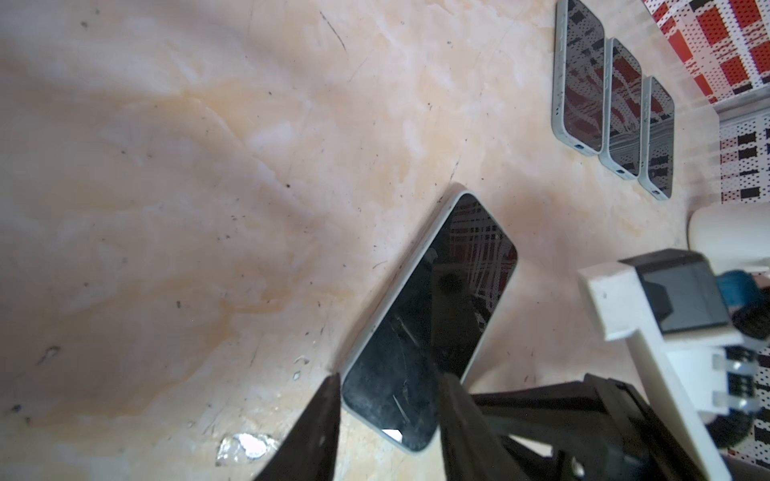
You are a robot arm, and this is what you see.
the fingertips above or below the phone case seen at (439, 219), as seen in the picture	Below.
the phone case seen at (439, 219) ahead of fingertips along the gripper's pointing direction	0.105 meters.
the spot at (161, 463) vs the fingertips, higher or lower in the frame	Lower.
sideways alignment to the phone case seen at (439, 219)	0.034 meters to the right.
